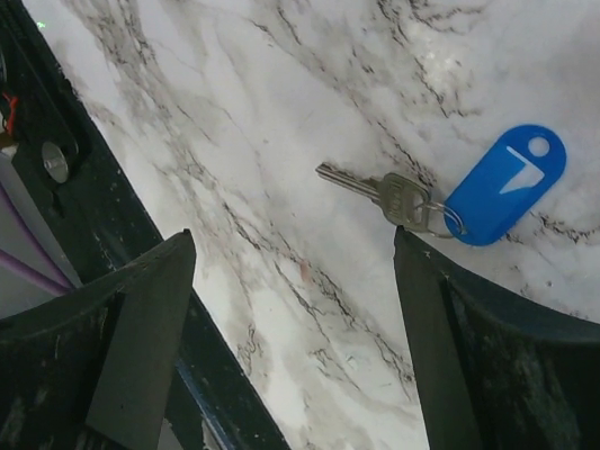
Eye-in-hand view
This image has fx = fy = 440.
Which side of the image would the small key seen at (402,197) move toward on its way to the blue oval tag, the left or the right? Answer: Right.
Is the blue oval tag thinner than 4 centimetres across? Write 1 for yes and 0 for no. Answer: 1
